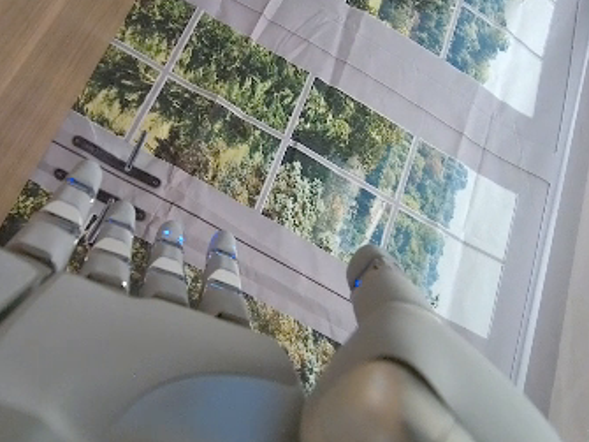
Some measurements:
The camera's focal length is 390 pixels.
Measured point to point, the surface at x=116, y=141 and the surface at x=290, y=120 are 25.7 centimeters apart.
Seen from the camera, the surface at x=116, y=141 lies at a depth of 48.8 centimeters.
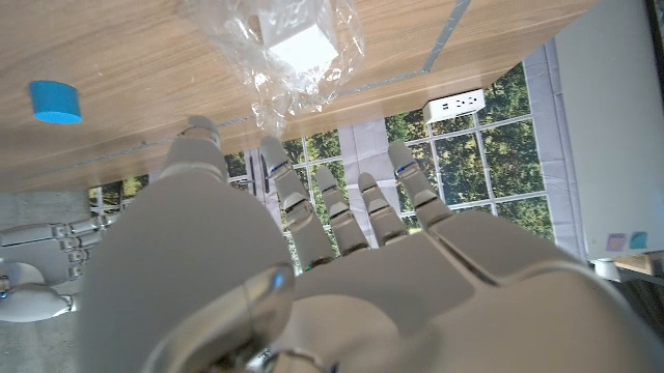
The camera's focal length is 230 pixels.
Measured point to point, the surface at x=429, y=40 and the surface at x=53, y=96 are 48.9 centimeters apart.
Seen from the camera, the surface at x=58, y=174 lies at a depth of 63.1 centimeters.
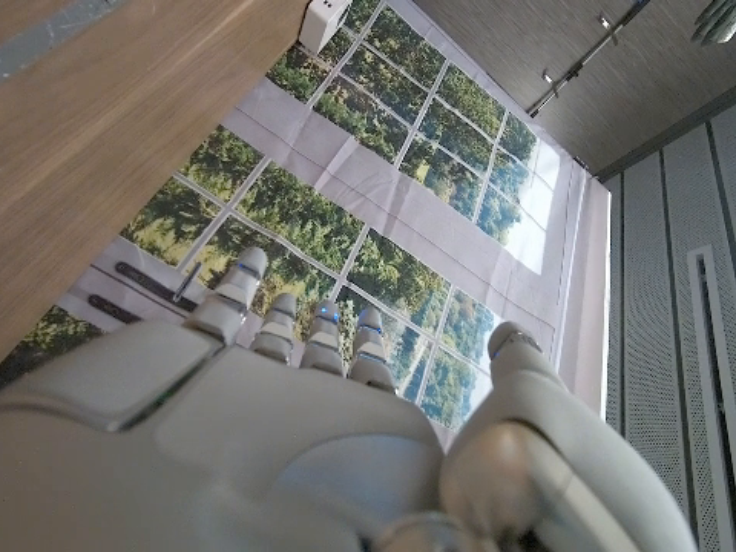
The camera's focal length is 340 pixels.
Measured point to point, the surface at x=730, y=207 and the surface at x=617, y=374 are 75.6 centimeters apart.
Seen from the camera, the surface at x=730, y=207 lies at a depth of 132.7 centimeters.
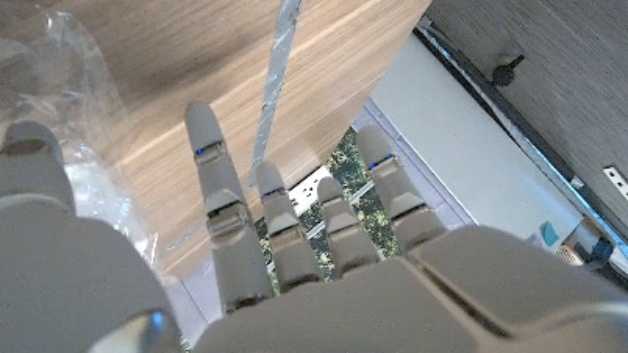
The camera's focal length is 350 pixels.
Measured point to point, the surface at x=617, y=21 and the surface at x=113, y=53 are 163.6 centimeters apart.
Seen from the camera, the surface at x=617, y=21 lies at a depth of 133.5 centimeters.
